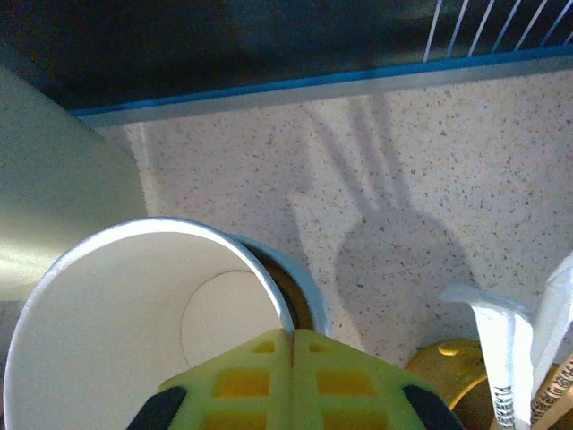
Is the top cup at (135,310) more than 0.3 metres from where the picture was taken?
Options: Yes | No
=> No
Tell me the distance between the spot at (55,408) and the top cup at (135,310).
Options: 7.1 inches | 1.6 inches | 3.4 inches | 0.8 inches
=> 1.6 inches
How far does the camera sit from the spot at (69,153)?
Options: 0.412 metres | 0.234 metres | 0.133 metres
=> 0.234 metres
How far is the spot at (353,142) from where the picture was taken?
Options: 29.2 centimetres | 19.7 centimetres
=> 29.2 centimetres
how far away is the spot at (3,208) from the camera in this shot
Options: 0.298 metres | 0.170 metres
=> 0.170 metres
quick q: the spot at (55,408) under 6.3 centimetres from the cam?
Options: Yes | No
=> No
